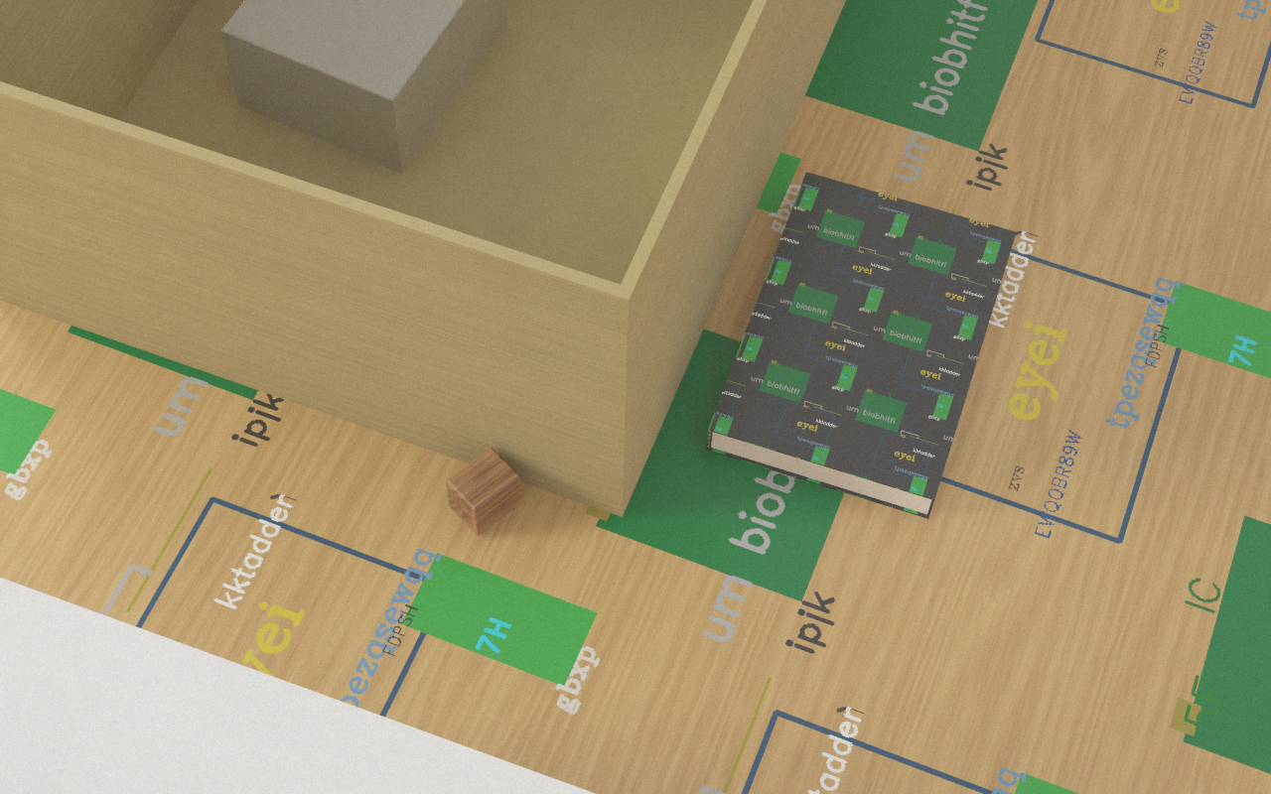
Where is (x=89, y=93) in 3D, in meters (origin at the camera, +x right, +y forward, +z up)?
(-0.329, 1.199, 0.183)

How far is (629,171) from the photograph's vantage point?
4.047 feet

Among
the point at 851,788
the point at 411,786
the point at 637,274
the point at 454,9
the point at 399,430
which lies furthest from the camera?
the point at 454,9

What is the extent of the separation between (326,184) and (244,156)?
0.056 metres

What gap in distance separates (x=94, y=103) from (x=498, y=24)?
25.8 centimetres

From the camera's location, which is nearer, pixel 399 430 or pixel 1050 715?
pixel 1050 715

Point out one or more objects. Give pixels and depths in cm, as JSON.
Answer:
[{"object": "book", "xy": [862, 344], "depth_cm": 114.8}]

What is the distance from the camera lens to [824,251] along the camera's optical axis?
1.181 m

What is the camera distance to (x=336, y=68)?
1179 mm

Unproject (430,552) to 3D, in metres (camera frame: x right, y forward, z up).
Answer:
(-0.113, 1.100, -0.086)

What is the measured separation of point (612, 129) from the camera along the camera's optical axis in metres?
1.250

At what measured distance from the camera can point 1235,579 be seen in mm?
1101

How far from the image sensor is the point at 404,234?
950 mm

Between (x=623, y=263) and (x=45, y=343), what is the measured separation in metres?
0.343

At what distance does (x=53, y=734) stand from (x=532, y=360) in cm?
32.8

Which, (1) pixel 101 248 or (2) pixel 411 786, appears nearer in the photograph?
(2) pixel 411 786

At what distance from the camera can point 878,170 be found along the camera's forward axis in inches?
48.87

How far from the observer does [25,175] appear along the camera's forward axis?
104.0cm
